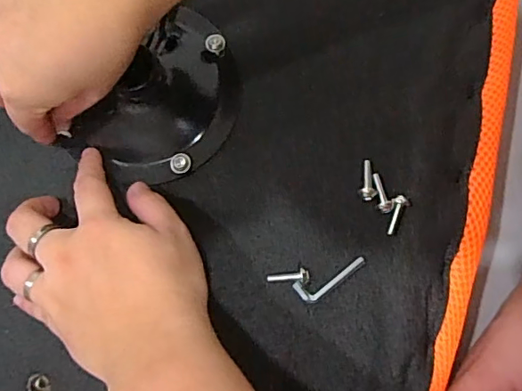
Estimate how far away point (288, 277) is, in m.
0.308
